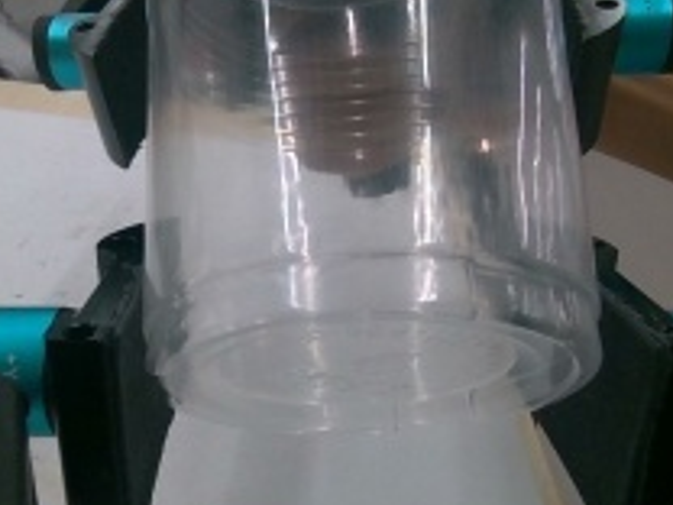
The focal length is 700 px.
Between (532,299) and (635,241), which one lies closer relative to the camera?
(532,299)

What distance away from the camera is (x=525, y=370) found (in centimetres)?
8.4

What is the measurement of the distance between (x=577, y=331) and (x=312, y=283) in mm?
31

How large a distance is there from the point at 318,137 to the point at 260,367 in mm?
27

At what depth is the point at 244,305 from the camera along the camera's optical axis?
0.249 feet

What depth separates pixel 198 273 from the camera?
3.12 inches

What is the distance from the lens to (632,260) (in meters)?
1.76

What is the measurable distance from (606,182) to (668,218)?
237mm

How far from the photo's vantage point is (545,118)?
8.5 centimetres

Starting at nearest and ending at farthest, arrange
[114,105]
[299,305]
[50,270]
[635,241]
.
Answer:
[299,305]
[114,105]
[50,270]
[635,241]

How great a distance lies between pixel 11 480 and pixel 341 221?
41 mm

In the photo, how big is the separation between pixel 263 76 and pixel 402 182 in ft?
0.07

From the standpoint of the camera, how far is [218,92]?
0.269 ft

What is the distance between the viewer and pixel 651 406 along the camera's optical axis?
82 mm

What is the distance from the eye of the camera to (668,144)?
12.46 inches

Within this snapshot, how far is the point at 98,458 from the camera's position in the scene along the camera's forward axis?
3.21 inches

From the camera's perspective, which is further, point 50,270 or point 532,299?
point 50,270

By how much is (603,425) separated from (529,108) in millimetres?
41

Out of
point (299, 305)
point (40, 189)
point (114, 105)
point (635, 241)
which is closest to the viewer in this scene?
point (299, 305)

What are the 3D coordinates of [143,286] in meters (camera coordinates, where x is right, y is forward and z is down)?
(-0.025, 0.090, 0.004)

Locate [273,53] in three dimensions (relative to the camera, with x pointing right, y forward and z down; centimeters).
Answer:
(-0.7, 8.0, -2.3)

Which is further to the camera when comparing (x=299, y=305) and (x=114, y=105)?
(x=114, y=105)

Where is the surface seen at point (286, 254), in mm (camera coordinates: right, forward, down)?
(-6, 76, 0)
